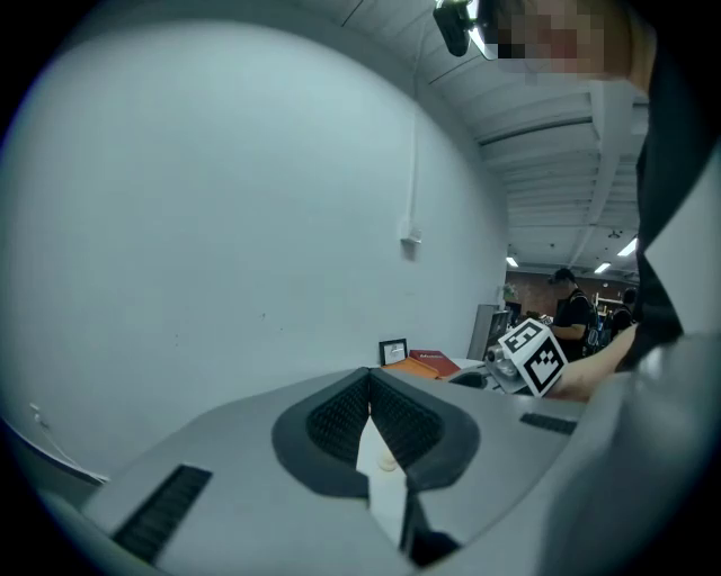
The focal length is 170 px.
Which lies at a shorter distance from the camera: the spot at pixel (419, 388) or the spot at pixel (362, 224)? the spot at pixel (419, 388)
What's the distance from my viewpoint to the spot at pixel (442, 375)? Don't use digits. five hundred eighty-two millimetres
Taking depth into account, what's the distance between the spot at pixel (488, 261) and the spot at pixel (506, 178)? Don't use digits. one thousand two hundred seventy-eight millimetres
distance the spot at pixel (365, 260) and the spot at pixel (230, 249)
Don't use digits. four hundred twenty-five millimetres
If you measured from the camera, would the spot at pixel (506, 178) or the spot at pixel (230, 249) be closer? the spot at pixel (230, 249)
